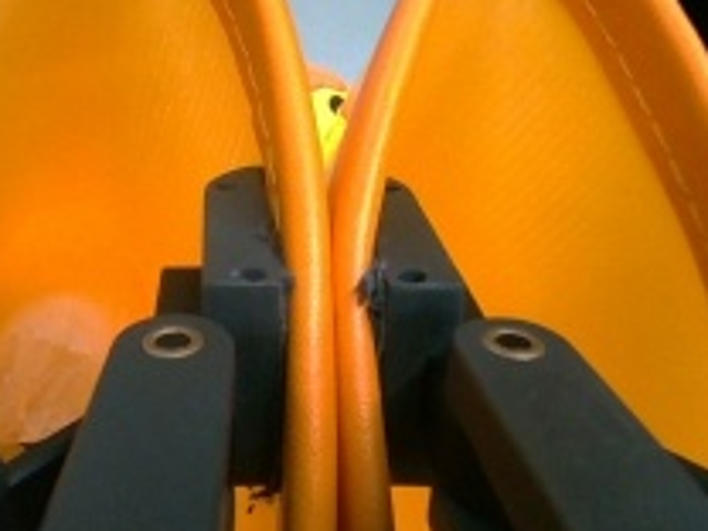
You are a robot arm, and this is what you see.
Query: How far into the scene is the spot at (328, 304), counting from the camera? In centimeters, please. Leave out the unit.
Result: 9.0
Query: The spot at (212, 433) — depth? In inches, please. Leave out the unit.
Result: 2.5
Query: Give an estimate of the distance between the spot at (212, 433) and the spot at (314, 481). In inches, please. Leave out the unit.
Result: 0.9
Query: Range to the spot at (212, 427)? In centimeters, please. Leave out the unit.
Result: 6.3
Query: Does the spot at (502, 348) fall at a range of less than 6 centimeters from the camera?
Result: No.
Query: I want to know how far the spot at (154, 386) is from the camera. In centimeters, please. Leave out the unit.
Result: 6.7
